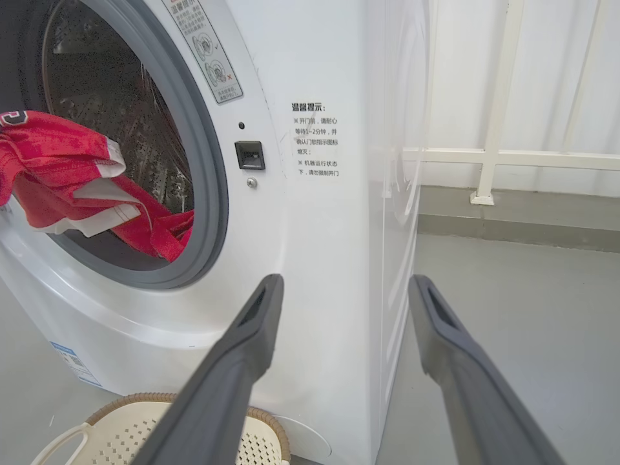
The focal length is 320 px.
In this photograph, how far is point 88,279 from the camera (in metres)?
0.456

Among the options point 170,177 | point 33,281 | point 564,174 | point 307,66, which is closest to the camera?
point 307,66

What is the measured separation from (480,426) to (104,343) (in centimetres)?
57.6

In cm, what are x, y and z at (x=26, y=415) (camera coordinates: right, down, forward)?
(-56.5, 36.4, 62.2)

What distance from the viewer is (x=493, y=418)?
0.057m

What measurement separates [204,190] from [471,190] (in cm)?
114.2

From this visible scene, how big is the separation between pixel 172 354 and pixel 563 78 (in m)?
1.239

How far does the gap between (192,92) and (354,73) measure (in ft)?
0.445

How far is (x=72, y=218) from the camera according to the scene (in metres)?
0.317

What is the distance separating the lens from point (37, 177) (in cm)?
28.1

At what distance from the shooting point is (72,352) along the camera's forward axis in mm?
569

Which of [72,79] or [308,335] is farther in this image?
[72,79]

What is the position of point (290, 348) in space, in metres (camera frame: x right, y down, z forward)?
(-0.021, 0.123, 0.331)

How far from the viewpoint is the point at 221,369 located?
0.229 feet

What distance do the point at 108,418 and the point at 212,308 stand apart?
0.251m

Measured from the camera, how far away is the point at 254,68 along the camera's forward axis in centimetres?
22.6

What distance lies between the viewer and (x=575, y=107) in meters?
0.906

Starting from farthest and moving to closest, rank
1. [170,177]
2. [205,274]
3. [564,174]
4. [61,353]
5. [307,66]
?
[564,174] → [170,177] → [61,353] → [205,274] → [307,66]

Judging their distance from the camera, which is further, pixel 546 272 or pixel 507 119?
pixel 507 119

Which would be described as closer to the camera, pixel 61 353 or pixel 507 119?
pixel 61 353

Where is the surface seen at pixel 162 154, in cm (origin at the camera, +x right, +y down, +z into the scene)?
(-32.0, -16.9, 73.1)

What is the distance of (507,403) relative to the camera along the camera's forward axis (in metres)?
0.058

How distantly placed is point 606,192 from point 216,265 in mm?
1334
